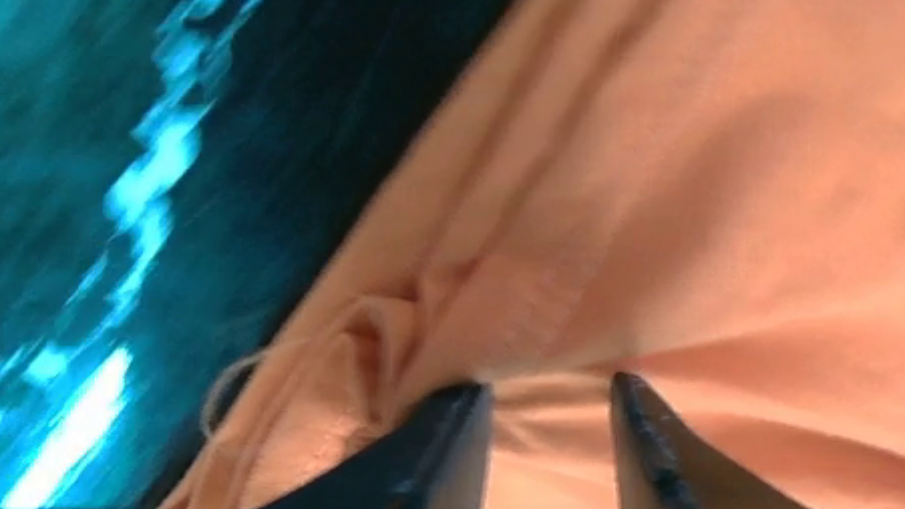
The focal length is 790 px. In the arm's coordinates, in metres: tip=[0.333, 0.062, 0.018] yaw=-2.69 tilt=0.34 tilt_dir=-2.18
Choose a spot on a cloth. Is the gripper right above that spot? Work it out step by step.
Cloth: pixel (775, 155)
Going straight down, the gripper lands at: (546, 390)
Error right in the picture ~ 0.038 m
Error up in the picture ~ 0.046 m
Picture right, in the arm's axes = (cos(yaw), sin(yaw)) = (cos(-2.69), sin(-2.69)) = (-0.900, -0.436)
Picture up, in the arm's axes = (-sin(yaw), cos(yaw)) = (0.436, -0.900)
Move = error right * picture right + error up * picture up = 0.038 * (-0.900, -0.436) + 0.046 * (0.436, -0.900) = (-0.014, -0.058) m
Goal = tip + move = (0.333, 0.062) + (-0.014, -0.058) = (0.319, 0.004) m
Distance to move = sqrt((-0.014)**2 + (-0.058)**2) = 0.060 m
Lined up (within 0.02 m)? 0.060 >= 0.02, so no
